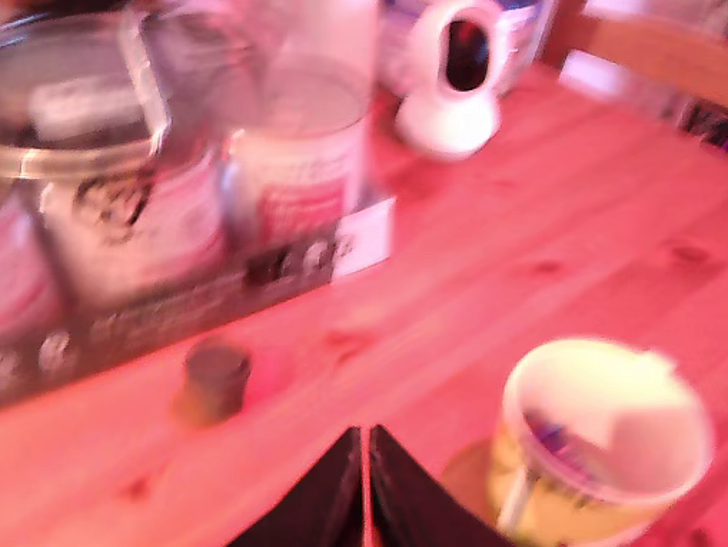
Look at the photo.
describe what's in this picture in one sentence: a blurry, pink-tinted view of a wooden table with a tray of clear-topped tubs, a small dark cylindrical thing, a white device with a dark oval front and a pale tub with some small things inside, with dark gripper tips at the bottom.
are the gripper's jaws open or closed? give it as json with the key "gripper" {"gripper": "closed"}
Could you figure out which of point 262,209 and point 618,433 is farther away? point 262,209
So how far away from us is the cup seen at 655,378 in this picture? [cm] ~29.1 cm
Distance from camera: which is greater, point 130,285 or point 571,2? point 571,2
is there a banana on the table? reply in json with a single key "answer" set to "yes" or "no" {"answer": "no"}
